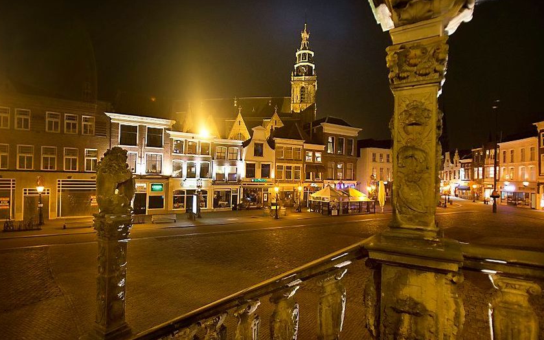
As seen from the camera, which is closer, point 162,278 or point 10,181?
point 162,278

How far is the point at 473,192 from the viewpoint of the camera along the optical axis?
185ft

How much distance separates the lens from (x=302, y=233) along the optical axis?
18.8 meters

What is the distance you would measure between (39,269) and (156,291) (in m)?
5.47

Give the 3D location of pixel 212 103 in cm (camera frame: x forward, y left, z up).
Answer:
(5652, 1124, 1237)

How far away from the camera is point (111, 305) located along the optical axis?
3291 millimetres

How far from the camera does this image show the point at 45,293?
8.76 metres

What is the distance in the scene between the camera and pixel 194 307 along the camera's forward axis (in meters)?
7.77

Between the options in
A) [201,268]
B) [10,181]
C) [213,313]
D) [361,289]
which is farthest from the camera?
[10,181]

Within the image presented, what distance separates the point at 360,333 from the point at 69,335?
6.15 m

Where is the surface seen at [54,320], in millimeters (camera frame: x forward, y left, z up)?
(7198, 5124, -3526)

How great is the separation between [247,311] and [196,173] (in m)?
29.5

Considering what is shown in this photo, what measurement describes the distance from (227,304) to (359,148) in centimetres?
4602

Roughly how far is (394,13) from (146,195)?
95.3 feet

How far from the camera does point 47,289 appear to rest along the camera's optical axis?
9.04 m

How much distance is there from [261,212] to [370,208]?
12203 mm

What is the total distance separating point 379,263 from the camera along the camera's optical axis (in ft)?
8.27

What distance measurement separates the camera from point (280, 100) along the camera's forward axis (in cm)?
5822

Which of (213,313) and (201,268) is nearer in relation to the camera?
(213,313)

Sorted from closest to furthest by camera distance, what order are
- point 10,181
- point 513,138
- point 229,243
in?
1. point 229,243
2. point 10,181
3. point 513,138

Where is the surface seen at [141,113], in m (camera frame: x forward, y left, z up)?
(30.63, 13.25, 5.72)

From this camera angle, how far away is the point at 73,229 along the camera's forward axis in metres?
19.8

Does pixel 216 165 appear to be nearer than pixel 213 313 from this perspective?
No
